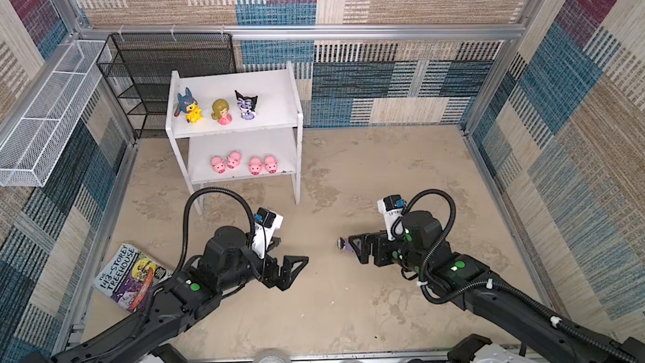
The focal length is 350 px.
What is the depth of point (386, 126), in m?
1.269
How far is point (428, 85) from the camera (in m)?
1.145
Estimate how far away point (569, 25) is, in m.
0.818
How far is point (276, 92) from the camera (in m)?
0.857
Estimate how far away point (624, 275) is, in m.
0.699
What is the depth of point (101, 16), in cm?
93.5
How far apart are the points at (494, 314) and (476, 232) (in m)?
0.503
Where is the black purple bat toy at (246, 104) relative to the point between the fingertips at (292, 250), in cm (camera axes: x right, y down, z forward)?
-9.8, -31.5, -3.3
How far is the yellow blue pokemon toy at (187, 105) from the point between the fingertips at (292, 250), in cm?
38.7
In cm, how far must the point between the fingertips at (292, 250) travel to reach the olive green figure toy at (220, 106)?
34.9
